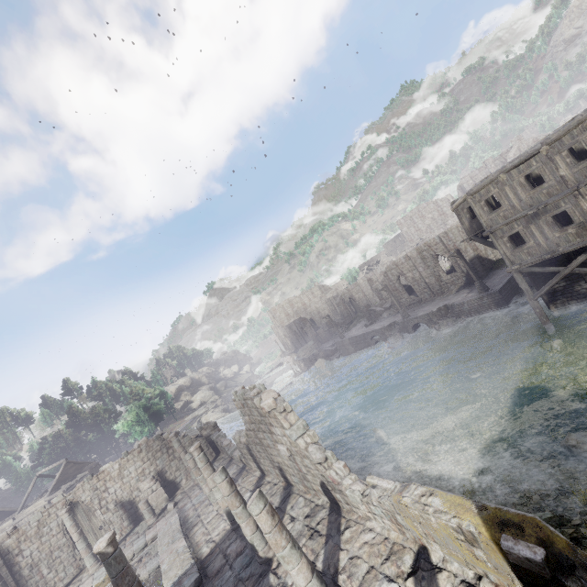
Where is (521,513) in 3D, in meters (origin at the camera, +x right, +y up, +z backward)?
(4.20, -4.05, -5.41)

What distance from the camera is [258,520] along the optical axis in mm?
7180

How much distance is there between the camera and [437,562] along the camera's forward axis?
6.79 meters

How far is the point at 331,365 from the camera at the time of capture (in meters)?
44.9

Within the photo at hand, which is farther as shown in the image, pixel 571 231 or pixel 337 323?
pixel 337 323

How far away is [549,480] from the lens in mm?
10125

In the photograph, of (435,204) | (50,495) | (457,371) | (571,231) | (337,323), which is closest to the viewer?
(571,231)

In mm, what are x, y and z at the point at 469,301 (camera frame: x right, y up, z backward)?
(16766, -744, -28016)

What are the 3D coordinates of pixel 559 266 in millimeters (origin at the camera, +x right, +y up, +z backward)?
(17288, 1762, -19109)

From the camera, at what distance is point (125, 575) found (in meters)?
8.37

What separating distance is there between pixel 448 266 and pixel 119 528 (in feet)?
165

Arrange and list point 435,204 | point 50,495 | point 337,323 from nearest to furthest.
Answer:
1. point 50,495
2. point 435,204
3. point 337,323

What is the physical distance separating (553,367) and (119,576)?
20.8m

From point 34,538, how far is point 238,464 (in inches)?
527

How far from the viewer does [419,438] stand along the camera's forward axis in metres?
17.0

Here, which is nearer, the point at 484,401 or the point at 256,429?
the point at 256,429

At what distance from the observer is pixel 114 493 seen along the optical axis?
21.2 meters

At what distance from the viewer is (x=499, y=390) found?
55.3ft

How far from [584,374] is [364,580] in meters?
14.0

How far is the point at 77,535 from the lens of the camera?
1780 cm

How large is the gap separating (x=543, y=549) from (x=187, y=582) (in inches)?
467

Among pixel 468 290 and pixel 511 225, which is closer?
pixel 511 225

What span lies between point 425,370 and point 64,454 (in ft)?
226
